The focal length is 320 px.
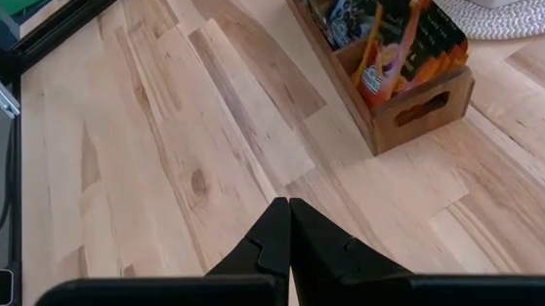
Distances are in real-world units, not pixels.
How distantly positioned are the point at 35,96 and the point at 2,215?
21.6 cm

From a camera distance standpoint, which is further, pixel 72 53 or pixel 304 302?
pixel 72 53

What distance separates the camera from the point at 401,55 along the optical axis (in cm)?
23.9

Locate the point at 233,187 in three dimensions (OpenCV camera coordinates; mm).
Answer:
(-38, 34, 309)

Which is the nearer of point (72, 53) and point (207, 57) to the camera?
point (207, 57)

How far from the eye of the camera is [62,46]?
56.8cm

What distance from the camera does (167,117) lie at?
0.39 m

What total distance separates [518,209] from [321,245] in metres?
0.22

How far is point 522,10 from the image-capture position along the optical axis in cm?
27.3

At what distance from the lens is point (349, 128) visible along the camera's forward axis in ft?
0.96

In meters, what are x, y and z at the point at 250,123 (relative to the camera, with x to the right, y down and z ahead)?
(-0.023, -0.031, 0.336)

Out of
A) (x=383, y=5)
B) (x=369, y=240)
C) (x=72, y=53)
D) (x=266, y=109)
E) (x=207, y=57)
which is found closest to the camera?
(x=383, y=5)

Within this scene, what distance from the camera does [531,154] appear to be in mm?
232

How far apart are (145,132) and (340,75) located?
24.9 centimetres

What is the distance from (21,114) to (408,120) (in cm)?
59.5

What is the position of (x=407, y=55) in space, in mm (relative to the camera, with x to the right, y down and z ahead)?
(100, -72, 235)

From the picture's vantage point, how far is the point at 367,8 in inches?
10.88

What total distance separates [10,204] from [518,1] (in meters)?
0.63

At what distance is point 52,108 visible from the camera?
0.49 meters

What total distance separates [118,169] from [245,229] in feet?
0.64

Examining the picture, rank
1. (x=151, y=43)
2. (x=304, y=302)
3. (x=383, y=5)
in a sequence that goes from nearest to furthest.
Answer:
(x=304, y=302), (x=383, y=5), (x=151, y=43)

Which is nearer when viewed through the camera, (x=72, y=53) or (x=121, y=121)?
(x=121, y=121)

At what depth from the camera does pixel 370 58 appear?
260 mm
